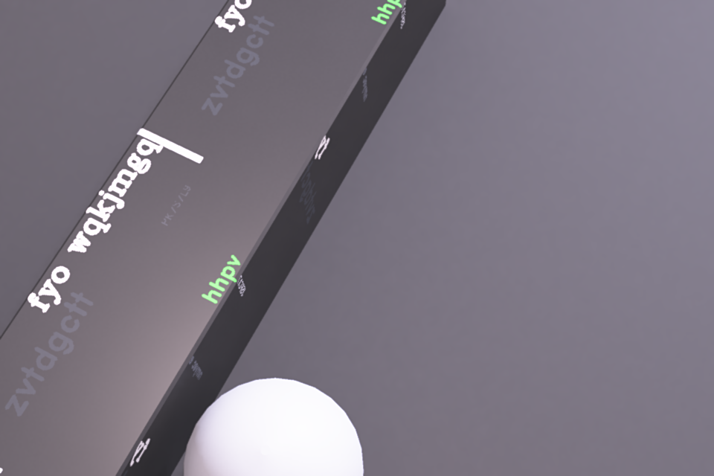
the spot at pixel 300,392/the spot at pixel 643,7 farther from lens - the spot at pixel 643,7
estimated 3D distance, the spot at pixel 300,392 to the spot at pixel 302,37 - 93 millimeters
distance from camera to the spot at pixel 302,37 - 283 millimeters
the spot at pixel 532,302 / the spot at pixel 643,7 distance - 104 millimeters
